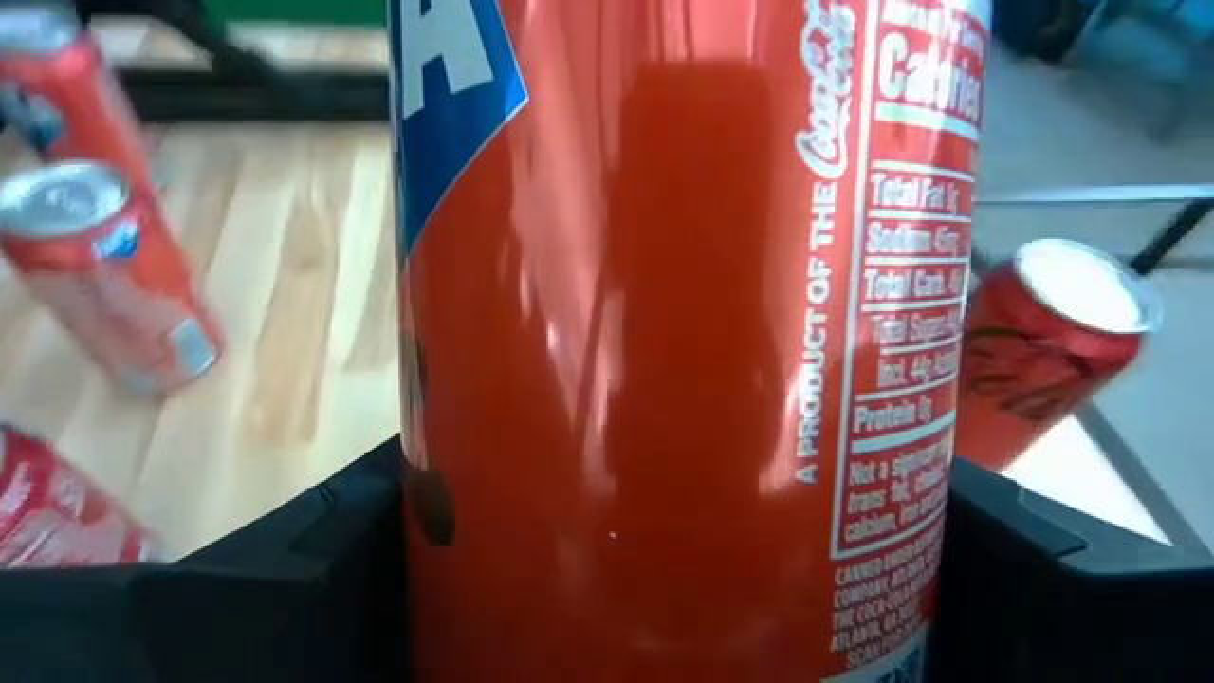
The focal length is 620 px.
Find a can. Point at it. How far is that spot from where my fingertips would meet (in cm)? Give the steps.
Where the fingertips would meet: pixel (661, 441), depth ~ 10.9 cm
Can: pixel (685, 164), depth ~ 5.4 cm
Ahead = object depth - fingertip depth = 5.4 - 10.9 = -5.5 cm
Right of the fingertips ~ -0.3 cm
Down from the fingertips ~ -3.3 cm
Distance = sqrt(ahead**2 + right**2 + down**2) = sqrt((-5.5)**2 + (-0.3)**2 + (-3.3)**2) = 6.4 cm
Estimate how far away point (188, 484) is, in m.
0.332
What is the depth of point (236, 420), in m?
0.361
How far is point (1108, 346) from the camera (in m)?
0.245
